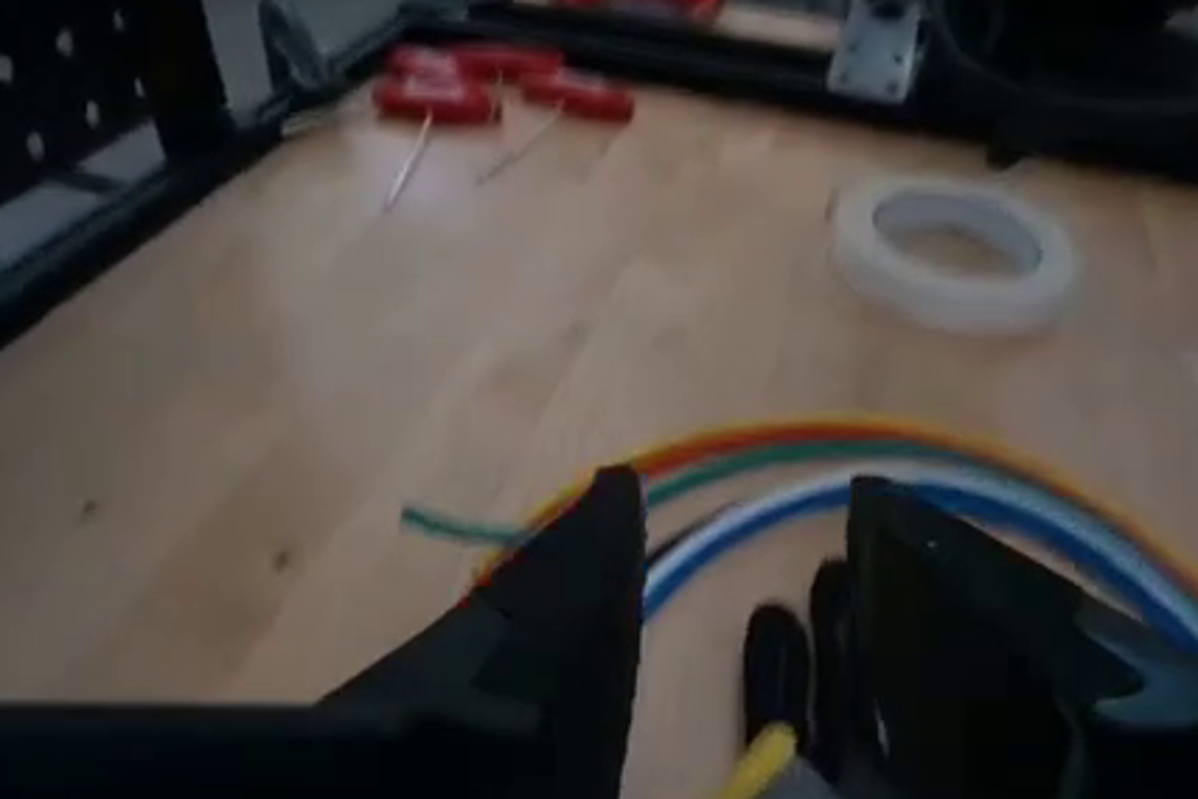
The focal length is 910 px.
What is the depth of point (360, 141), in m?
0.515
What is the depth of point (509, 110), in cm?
55.9
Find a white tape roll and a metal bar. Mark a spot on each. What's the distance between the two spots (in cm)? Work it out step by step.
White tape roll: pixel (958, 304), depth ≈ 42.3 cm
Metal bar: pixel (172, 40), depth ≈ 43.2 cm
Offset across the image ≈ 39.4 cm
Depth offset = 43.2 − 42.3 = 0.9 cm
Straight-line distance = √(offset across the image² + depth offset²) = √(39.4² + 0.9²) = 39.4 cm
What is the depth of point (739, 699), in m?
0.265
